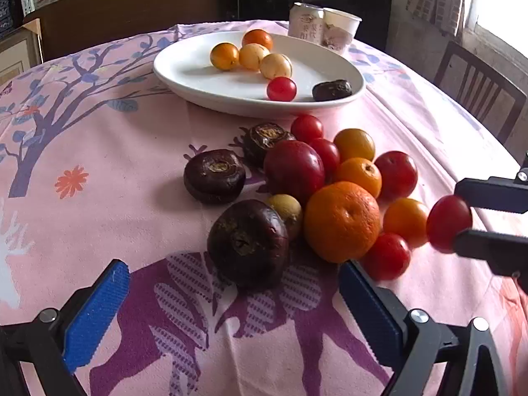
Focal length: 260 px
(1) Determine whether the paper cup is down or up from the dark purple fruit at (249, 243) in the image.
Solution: up
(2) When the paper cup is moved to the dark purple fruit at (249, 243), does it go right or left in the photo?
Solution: left
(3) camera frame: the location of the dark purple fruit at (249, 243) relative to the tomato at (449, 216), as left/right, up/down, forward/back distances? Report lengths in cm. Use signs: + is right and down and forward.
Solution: -9.9, 1.3, 3.1
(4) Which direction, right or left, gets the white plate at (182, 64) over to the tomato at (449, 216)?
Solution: right
